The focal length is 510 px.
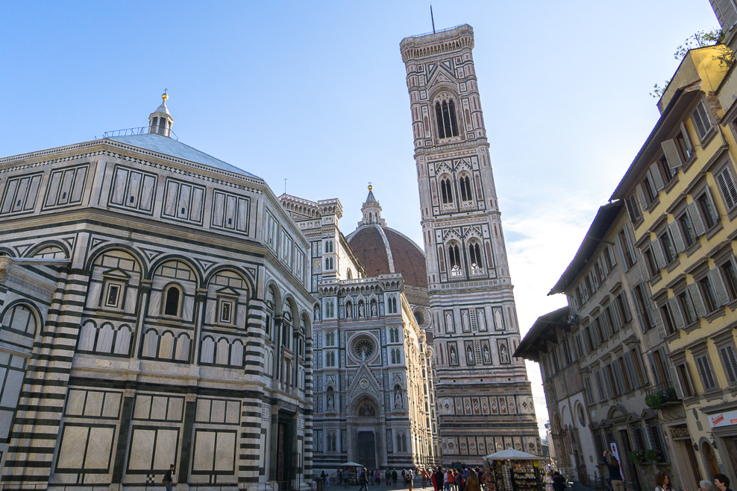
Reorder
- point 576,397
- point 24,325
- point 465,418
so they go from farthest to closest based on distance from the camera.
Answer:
point 465,418 > point 576,397 > point 24,325

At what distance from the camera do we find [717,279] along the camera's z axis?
56.9 ft

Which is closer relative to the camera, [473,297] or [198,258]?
[198,258]

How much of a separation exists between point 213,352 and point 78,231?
786cm

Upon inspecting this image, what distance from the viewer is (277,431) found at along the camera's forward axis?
2462 centimetres

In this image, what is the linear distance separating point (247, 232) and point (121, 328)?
25.3 ft

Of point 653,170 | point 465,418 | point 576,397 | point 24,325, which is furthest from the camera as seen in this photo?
point 465,418

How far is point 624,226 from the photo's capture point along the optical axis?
24176 millimetres

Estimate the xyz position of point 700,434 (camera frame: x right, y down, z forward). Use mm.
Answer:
(10801, 6233, 18968)

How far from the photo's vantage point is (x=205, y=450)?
20404mm

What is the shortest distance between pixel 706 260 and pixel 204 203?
65.3 ft

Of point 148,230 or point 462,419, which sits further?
point 462,419

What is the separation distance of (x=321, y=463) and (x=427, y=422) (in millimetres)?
19450

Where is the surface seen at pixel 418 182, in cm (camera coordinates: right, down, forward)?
(571, -769, 6369)

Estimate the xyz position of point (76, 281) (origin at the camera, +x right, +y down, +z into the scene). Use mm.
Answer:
(-12027, 1472, 19689)

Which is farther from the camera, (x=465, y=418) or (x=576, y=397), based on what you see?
(x=465, y=418)

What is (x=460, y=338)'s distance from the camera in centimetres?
5637

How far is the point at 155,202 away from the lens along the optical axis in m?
23.1

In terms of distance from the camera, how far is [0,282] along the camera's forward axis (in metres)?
16.5

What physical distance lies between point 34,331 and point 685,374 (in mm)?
23826

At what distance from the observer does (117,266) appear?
68.4 ft

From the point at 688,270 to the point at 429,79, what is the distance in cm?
5564

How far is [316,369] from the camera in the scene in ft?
182
